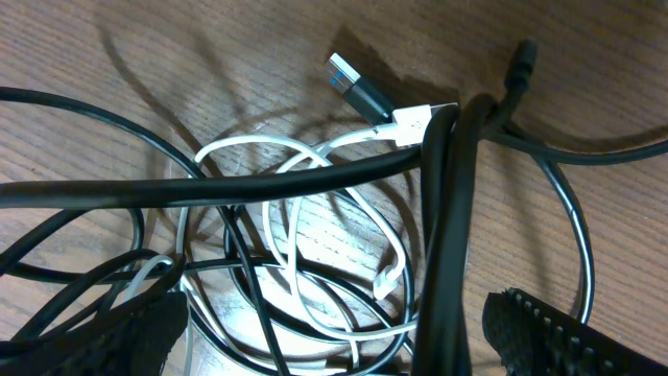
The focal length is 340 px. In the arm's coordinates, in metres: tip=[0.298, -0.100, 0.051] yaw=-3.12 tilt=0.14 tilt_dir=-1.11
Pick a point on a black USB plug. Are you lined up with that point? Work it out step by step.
Black USB plug: pixel (374, 106)
Going straight down, the gripper lands at: (343, 218)
Offset right in the picture: about 0.011 m
Offset up in the picture: about 0.052 m
Picture right, in the arm's axes = (cos(yaw), sin(yaw)) = (cos(-3.12), sin(-3.12)) = (-1.000, -0.022)
Picture up, in the arm's axes = (-sin(yaw), cos(yaw)) = (0.022, -1.000)
Move = offset right * picture right + offset up * picture up = 0.011 * (-1.000, -0.022) + 0.052 * (0.022, -1.000) = (-0.010, -0.052) m
Target = tip + move = (0.298, -0.100) + (-0.010, -0.052) = (0.288, -0.152) m
Distance to move = sqrt((-0.010)^2 + (-0.052)^2) = 0.053 m
Lined up (within 0.02 m)? 0.053 >= 0.02, so no
